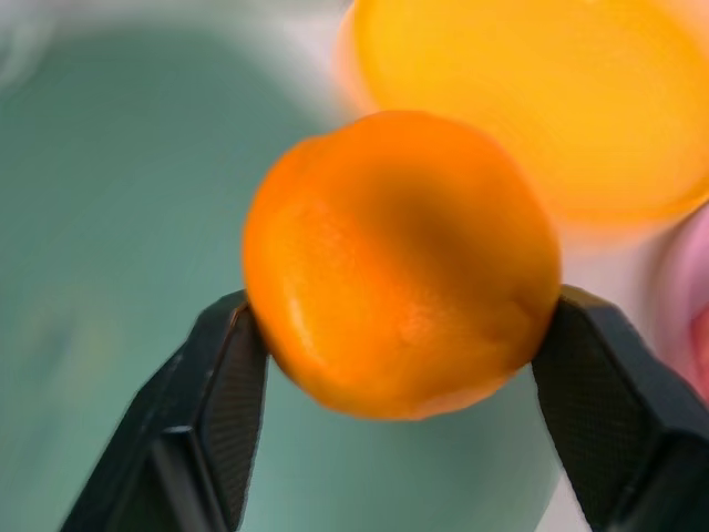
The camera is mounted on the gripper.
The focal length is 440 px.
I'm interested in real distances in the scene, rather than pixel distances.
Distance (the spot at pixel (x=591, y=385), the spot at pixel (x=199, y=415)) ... 6.0 centimeters.
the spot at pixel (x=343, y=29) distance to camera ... 24.8 centimeters.
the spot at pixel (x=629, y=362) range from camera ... 6.5 centimeters.
